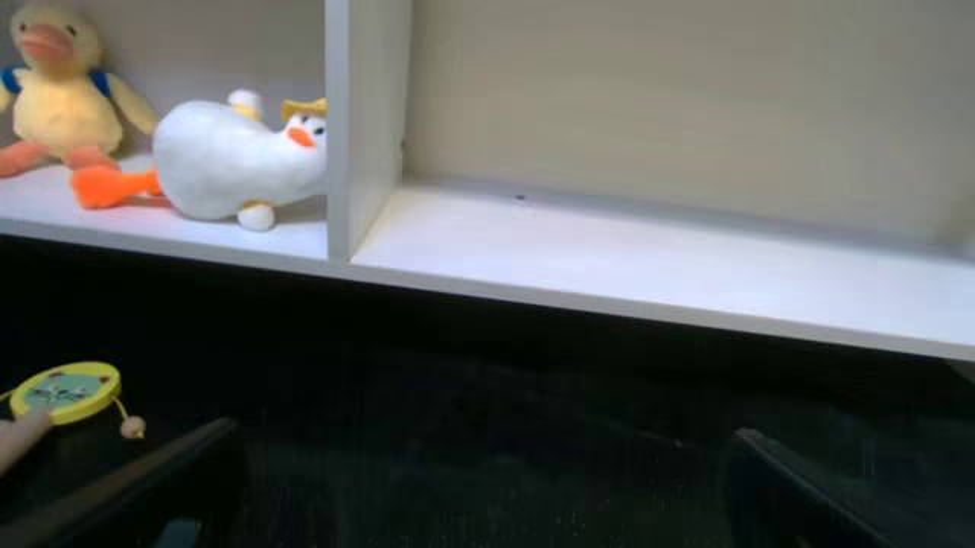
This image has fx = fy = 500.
sideways move to the soft white plush duck at pixel [235, 168] (inches; count right as positive) = -6.2
distance from fingertips to the yellow plush duck at pixel [66, 121] (inches) = 17.2
fingertips to the soft white plush duck at pixel [235, 168] along approach axis (inches) = 9.0
